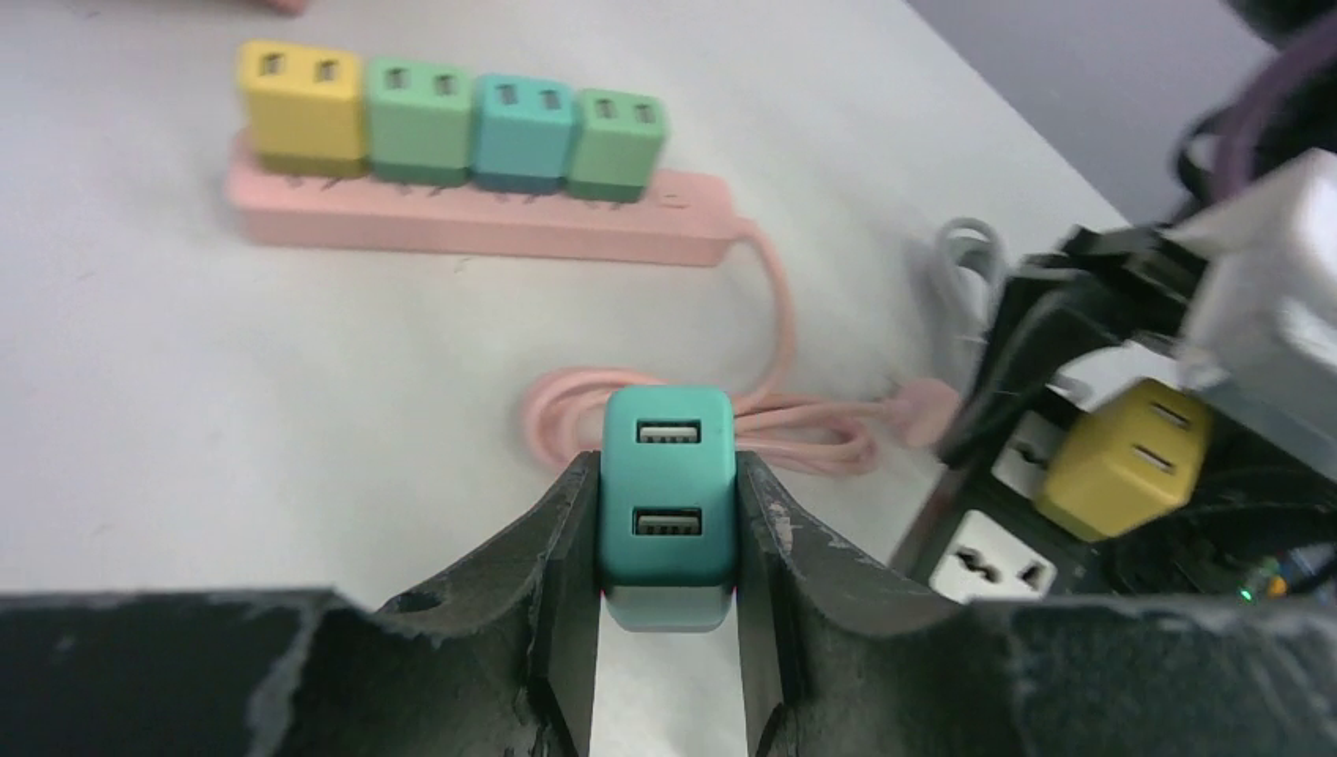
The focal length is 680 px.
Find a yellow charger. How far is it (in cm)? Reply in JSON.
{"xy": [1126, 466], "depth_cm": 20.1}
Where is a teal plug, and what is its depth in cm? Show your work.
Location: (666, 464)
Endpoints: (667, 387), (667, 630)
Apparent span = 630 - 387 = 243 px
Real span ≈ 4.7 cm
Distance = focal length * real span / apparent span = 680 * 4.7 / 243 = 13.2 cm
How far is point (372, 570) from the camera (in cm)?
24.6
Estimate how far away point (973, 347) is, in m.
0.42
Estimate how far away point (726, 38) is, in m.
0.48
